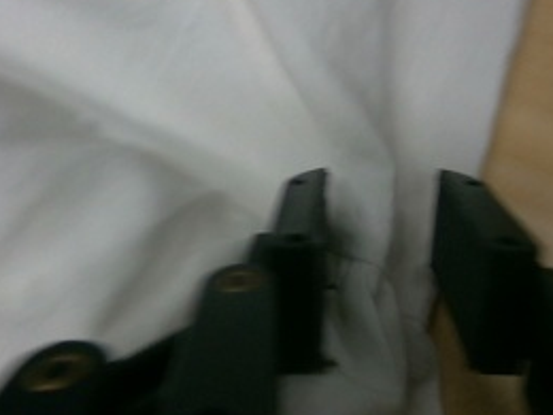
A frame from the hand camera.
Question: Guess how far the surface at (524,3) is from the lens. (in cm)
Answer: 15.5cm.

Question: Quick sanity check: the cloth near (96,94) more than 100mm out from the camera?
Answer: Yes.

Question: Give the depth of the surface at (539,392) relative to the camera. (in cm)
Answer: 6.8cm.

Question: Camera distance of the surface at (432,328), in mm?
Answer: 121mm.

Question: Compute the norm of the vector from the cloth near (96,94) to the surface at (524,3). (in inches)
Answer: 6.6in.

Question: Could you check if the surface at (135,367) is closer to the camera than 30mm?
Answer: No.

